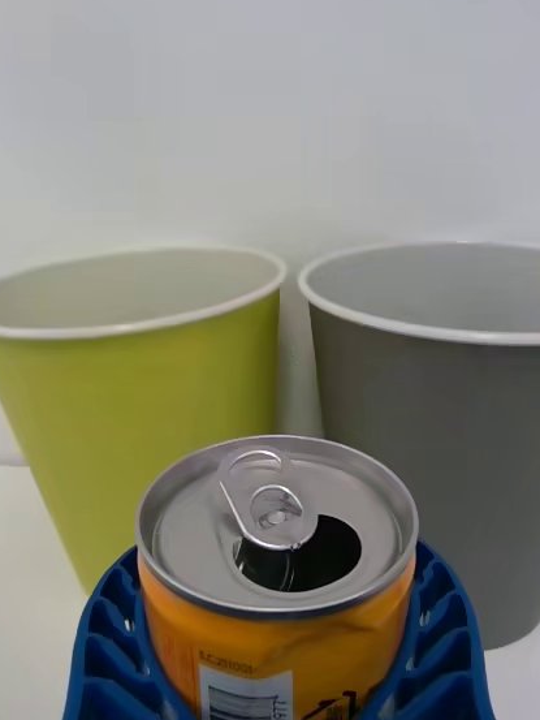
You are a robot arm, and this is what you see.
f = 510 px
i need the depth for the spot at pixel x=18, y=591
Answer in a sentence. Relative to the camera, the spot at pixel x=18, y=591 sits at a depth of 38.9 cm.
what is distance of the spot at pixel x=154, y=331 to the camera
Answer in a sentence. In this image, the depth of the spot at pixel x=154, y=331 is roughly 24.9 cm.
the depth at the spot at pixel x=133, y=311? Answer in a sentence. The camera sees the spot at pixel x=133, y=311 at a depth of 43.0 cm.
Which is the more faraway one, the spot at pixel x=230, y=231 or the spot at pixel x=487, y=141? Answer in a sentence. Out of the spot at pixel x=230, y=231 and the spot at pixel x=487, y=141, the one further from the camera is the spot at pixel x=230, y=231.
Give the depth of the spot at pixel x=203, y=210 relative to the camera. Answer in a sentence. The camera's distance to the spot at pixel x=203, y=210 comes out to 41.2 cm.
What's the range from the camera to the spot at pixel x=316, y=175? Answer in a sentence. The scene depth at the spot at pixel x=316, y=175 is 38.9 cm.
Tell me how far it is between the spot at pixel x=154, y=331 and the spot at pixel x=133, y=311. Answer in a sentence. The spot at pixel x=154, y=331 and the spot at pixel x=133, y=311 sit about 19.3 cm from each other.
